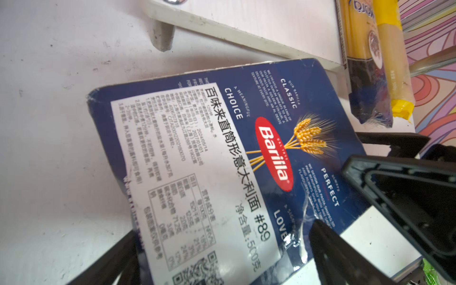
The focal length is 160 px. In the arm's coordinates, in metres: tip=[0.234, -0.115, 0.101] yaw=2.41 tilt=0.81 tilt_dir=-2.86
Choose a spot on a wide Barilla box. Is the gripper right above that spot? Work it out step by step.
Wide Barilla box: pixel (228, 146)
Going straight down, the gripper lands at: (228, 230)
Gap right in the image ~ 0.000 m
Gap up in the image ~ 0.047 m
Image right, in the arm's axes = (cos(yaw), sin(yaw)) = (cos(2.41), sin(2.41)) = (-0.744, 0.668)
Image up, in the arm's axes = (-sin(yaw), cos(yaw)) = (-0.668, -0.744)
Move = gap right * image right + gap up * image up = 0.000 * (-0.744, 0.668) + 0.047 * (-0.668, -0.744) = (-0.031, -0.035) m
Goal = tip + move = (0.234, -0.115) + (-0.031, -0.035) = (0.203, -0.150) m
Length of the move = sqrt((-0.031)**2 + (-0.035)**2) = 0.047 m
Lined up (within 0.02 m)? 0.047 >= 0.02, so no
